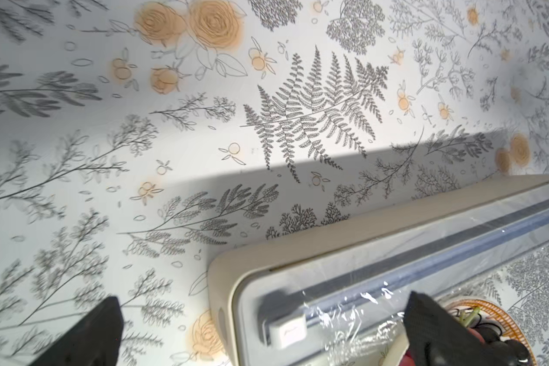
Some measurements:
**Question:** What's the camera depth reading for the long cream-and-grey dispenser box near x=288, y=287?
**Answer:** About 15.1 cm

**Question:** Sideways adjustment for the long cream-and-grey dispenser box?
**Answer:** 1.4 cm right

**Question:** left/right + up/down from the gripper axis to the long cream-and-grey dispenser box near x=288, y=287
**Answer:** 1.4 cm right, 4.3 cm down

